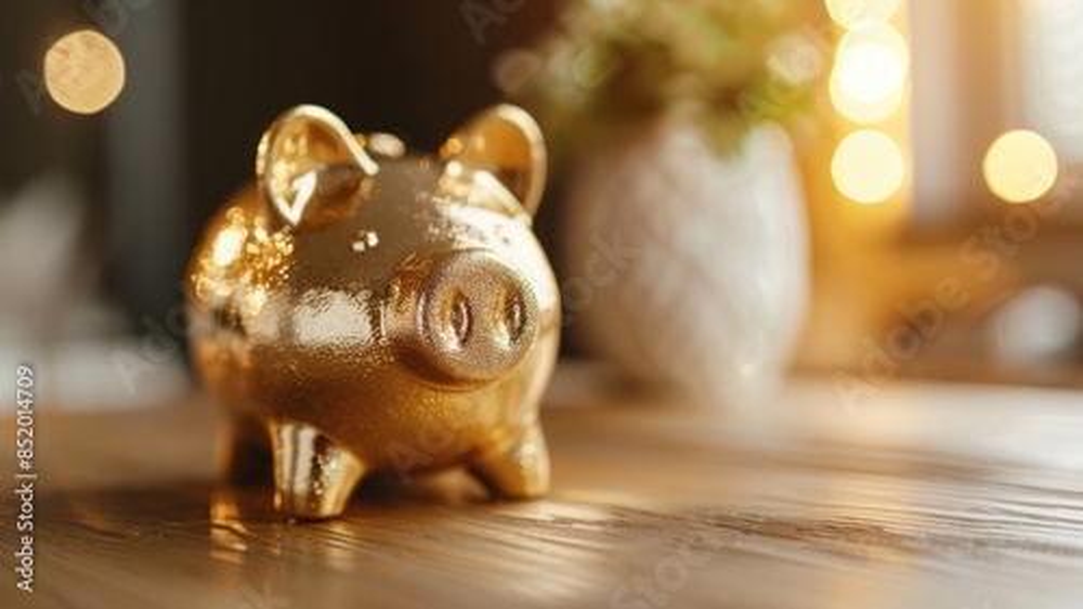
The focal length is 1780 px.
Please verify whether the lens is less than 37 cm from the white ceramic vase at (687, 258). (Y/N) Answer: N
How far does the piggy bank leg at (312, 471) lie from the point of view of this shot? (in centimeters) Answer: 48.6
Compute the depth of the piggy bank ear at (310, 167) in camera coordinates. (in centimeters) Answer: 50.3
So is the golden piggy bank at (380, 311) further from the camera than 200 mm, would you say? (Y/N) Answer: Y
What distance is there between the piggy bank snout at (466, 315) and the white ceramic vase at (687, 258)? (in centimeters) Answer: 33.6
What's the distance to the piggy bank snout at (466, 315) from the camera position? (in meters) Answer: 0.466
